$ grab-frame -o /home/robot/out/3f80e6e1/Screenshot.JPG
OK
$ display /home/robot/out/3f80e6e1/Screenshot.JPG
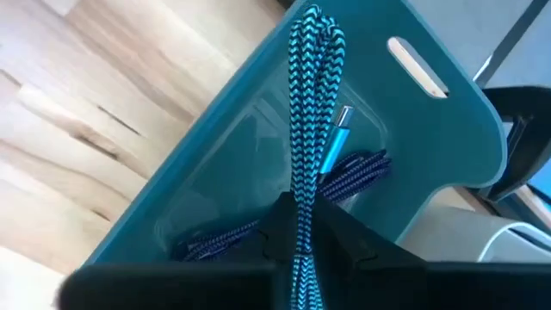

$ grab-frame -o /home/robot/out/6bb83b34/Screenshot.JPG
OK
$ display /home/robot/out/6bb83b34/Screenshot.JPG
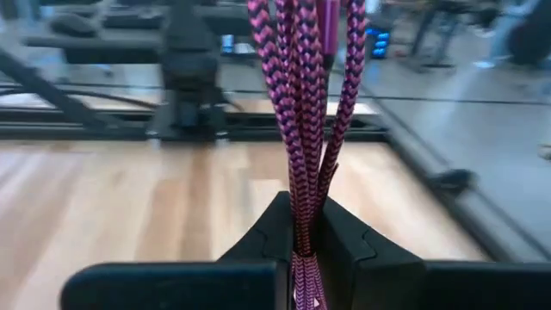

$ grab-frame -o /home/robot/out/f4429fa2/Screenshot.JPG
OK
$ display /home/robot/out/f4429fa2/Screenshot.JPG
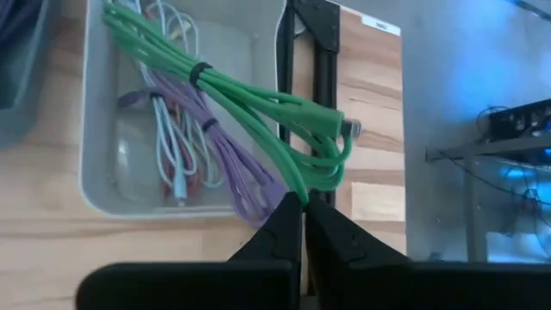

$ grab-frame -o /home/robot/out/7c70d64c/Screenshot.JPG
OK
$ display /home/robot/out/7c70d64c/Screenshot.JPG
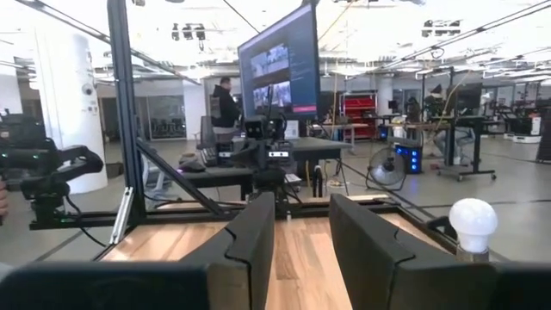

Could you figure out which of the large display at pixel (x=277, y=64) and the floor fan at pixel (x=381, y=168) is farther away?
The floor fan
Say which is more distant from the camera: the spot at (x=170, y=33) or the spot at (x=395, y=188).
The spot at (x=170, y=33)
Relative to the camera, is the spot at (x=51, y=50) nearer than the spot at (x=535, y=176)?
Yes
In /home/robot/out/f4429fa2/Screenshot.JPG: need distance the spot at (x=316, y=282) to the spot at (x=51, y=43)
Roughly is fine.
285 millimetres
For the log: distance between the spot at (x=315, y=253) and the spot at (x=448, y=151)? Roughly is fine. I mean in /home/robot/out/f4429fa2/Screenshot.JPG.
1694 millimetres
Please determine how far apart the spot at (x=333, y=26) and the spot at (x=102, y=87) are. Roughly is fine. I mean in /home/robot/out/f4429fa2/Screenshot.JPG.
247 millimetres
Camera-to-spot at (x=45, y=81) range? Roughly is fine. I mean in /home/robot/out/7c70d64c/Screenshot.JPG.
3204 millimetres
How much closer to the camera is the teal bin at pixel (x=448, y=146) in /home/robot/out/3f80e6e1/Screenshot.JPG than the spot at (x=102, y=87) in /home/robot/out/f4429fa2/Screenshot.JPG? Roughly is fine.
29 millimetres
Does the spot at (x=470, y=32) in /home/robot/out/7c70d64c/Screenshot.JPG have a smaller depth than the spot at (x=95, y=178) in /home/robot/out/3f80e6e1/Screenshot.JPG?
No
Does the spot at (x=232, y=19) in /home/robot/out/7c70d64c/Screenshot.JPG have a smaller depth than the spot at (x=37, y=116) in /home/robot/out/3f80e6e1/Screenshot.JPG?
No
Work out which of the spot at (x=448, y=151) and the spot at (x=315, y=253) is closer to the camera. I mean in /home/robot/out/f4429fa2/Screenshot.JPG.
The spot at (x=315, y=253)
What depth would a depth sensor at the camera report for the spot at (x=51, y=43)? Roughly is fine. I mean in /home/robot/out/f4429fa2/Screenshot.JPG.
233 millimetres
